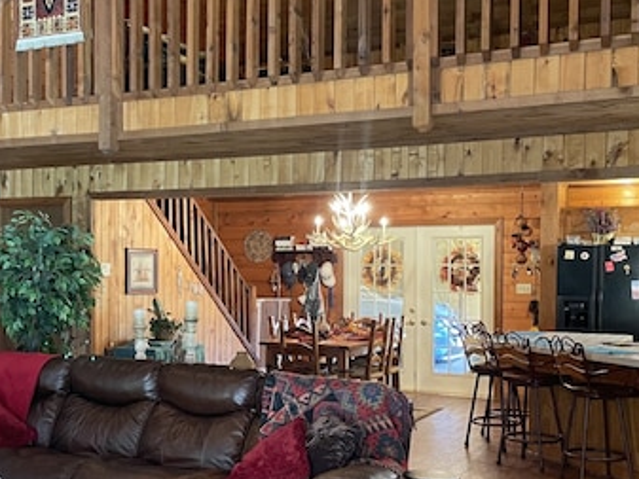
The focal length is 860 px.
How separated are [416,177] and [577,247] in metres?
3.16

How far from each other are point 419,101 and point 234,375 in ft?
5.93

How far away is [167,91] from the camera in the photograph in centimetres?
549

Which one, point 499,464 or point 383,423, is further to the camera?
point 499,464

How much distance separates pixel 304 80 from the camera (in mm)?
5158

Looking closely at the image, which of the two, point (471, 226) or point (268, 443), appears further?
point (471, 226)

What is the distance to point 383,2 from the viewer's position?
16.2ft

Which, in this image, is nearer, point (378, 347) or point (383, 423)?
point (383, 423)

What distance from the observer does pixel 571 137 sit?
236 inches

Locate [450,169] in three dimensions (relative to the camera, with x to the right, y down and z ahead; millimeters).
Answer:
(918, -495, 6259)

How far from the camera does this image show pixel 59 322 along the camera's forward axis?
6.31 m

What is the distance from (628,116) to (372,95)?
1549 mm

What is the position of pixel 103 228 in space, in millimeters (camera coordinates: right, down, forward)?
(-1969, -105, 7637)

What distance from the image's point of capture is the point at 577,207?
9.53m

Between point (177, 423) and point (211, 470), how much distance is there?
0.43 m

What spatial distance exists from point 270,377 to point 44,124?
2.61 meters

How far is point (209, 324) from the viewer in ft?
30.7

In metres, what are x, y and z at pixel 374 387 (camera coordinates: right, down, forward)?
(0.28, 0.76, 4.42)

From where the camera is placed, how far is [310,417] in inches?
170

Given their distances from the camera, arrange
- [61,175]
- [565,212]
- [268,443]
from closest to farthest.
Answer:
[268,443] < [61,175] < [565,212]

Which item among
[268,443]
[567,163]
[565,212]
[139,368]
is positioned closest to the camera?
[268,443]

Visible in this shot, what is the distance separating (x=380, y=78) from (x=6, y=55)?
9.79 ft

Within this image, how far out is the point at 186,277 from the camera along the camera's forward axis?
29.5 ft
